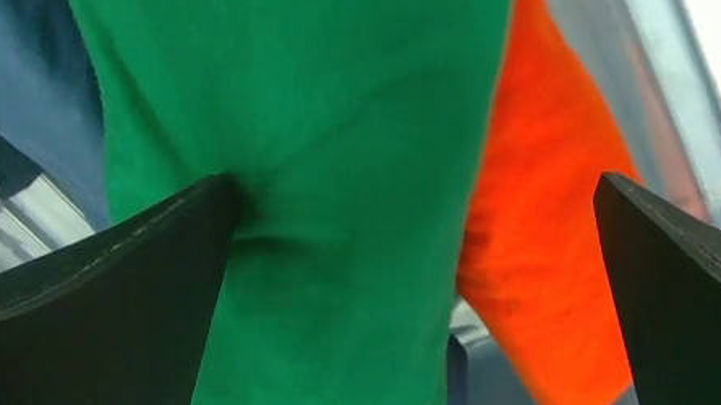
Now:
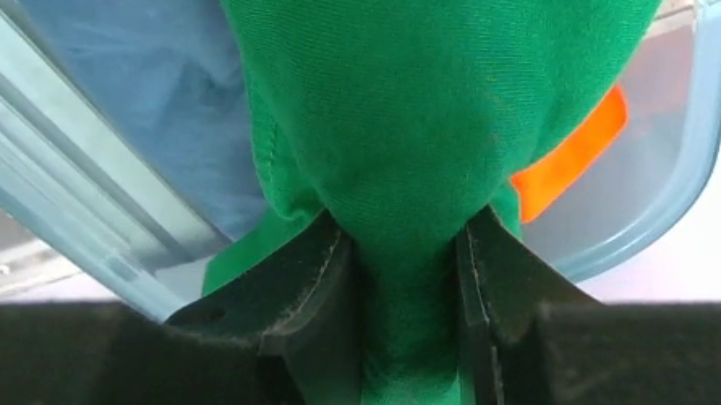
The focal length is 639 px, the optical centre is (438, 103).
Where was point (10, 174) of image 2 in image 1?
hidden
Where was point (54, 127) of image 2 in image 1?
hidden
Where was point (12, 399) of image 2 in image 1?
on the gripper
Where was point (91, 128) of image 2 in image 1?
hidden
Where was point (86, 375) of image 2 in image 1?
on the gripper
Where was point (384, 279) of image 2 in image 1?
moved
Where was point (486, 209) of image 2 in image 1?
on the gripper
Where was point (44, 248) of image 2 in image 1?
out of view
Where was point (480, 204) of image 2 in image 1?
on the gripper
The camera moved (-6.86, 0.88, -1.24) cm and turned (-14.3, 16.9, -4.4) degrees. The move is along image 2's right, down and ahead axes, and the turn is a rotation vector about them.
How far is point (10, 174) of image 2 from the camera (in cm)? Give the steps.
In image 1: hidden, so can't triangulate
Depth ≈ 30.1 cm
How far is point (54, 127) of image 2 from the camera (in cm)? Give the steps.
In image 1: hidden, so can't triangulate
Depth ≈ 29.0 cm
